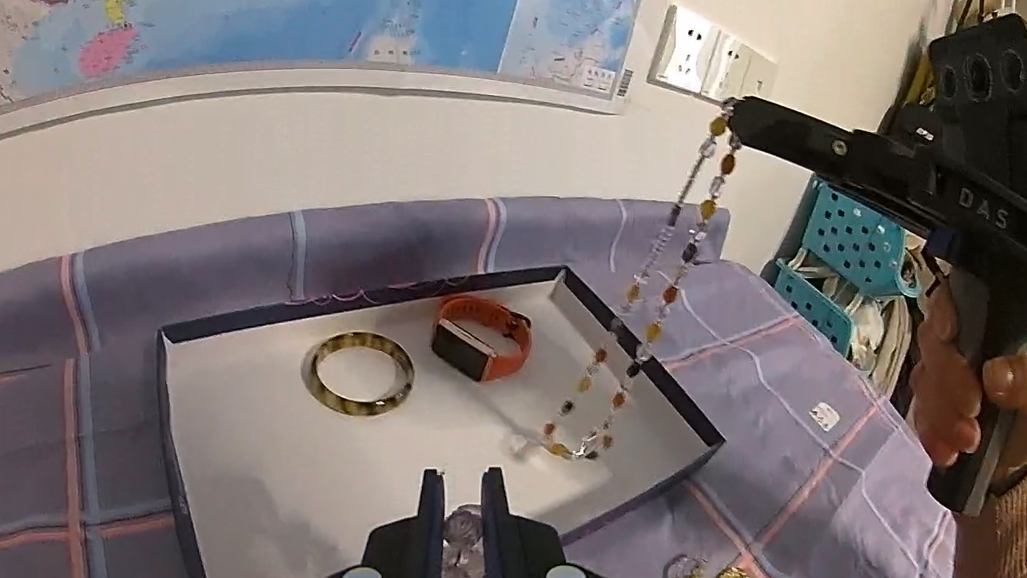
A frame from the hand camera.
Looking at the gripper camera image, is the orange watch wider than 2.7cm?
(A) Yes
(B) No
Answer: A
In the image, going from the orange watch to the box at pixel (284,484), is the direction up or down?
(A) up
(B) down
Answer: B
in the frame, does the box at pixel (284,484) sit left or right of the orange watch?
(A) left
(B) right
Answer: A
